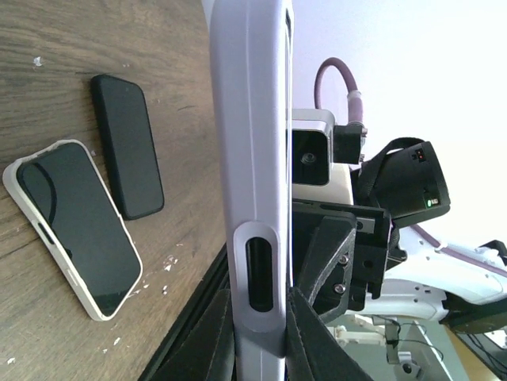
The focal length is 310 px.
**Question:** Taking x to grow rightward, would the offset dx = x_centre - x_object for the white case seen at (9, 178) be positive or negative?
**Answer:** Positive.

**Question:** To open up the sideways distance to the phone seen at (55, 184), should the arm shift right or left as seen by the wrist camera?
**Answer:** Right.

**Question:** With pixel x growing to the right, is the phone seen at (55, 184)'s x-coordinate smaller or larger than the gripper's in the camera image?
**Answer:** Smaller.

